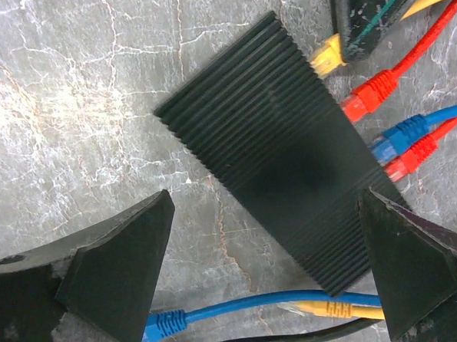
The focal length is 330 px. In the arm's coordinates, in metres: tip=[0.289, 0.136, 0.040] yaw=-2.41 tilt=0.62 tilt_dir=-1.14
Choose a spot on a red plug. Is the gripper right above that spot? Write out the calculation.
Red plug: pixel (406, 163)
Where the gripper would land: (260, 187)
Gap right in the image ≈ 0.081 m
Gap up in the image ≈ 0.005 m
Image right, in the arm's axes = (cos(yaw), sin(yaw)) = (cos(-2.41), sin(-2.41)) = (-0.744, -0.668)
Image up, in the arm's axes = (-sin(yaw), cos(yaw)) = (0.668, -0.744)
Move = gap right * image right + gap up * image up = 0.081 * (-0.744, -0.668) + 0.005 * (0.668, -0.744) = (-0.057, -0.058) m
Goal = tip + move = (0.289, 0.136) + (-0.057, -0.058) = (0.232, 0.078) m
Length of the move = sqrt((-0.057)^2 + (-0.058)^2) = 0.081 m
Lined up (within 0.02 m)? 0.081 >= 0.02, so no
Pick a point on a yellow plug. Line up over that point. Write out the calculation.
Yellow plug: pixel (327, 57)
Where the gripper would land: (260, 187)
Gap right in the image ≈ 0.034 m
Gap up in the image ≈ 0.059 m
Image right, in the arm's axes = (cos(yaw), sin(yaw)) = (cos(-2.41), sin(-2.41)) = (-0.744, -0.668)
Image up, in the arm's axes = (-sin(yaw), cos(yaw)) = (0.668, -0.744)
Move = gap right * image right + gap up * image up = 0.034 * (-0.744, -0.668) + 0.059 * (0.668, -0.744) = (0.014, -0.067) m
Goal = tip + move = (0.289, 0.136) + (0.014, -0.067) = (0.303, 0.069) m
Length of the move = sqrt(0.014^2 + (-0.067)^2) = 0.068 m
Already lined up (within 0.02 m)? 0.068 >= 0.02, so no
